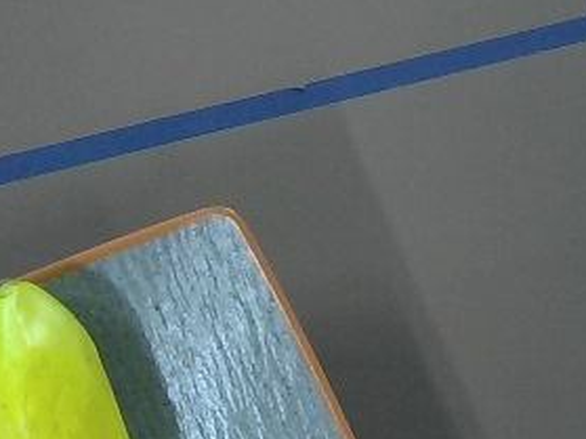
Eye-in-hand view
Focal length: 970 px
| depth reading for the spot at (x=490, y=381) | 37.3 cm |
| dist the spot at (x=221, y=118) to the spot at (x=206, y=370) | 10.7 cm |
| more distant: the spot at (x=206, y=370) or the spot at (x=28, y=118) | the spot at (x=28, y=118) |
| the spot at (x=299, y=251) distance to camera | 37.2 cm |
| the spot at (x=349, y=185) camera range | 37.7 cm |
